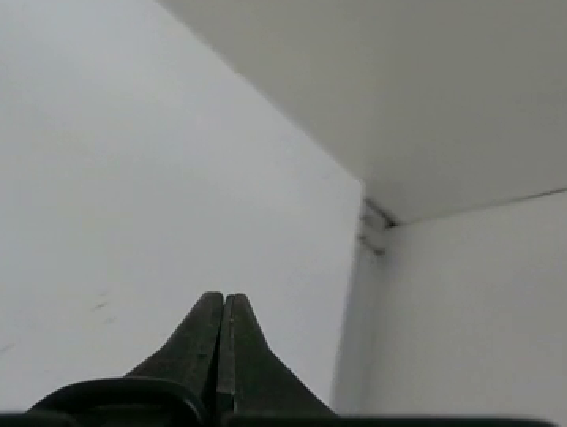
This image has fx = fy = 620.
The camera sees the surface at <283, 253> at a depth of 25.6 in.
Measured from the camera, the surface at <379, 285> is 31.9 in away.
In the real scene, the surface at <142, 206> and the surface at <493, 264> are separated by 16.6 in, point to point.
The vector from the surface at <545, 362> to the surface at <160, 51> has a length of 19.2 in.
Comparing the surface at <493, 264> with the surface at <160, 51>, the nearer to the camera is the surface at <160, 51>.
